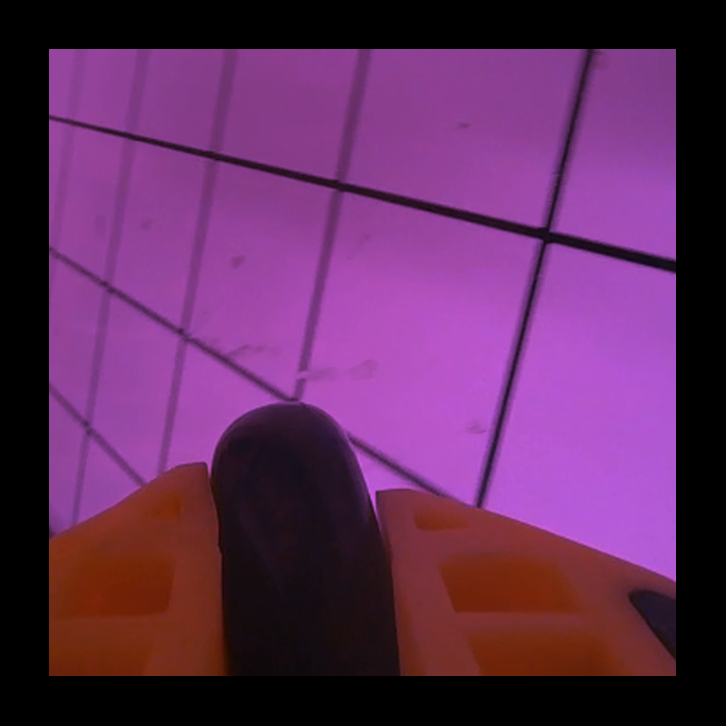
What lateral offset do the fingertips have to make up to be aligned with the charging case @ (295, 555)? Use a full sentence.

The lateral offset of the charging case @ (295, 555) from the gripper fingertips is 0.2 centimetres left.

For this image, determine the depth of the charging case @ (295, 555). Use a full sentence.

From the look of it, the charging case @ (295, 555) is 7.3 centimetres from the camera.

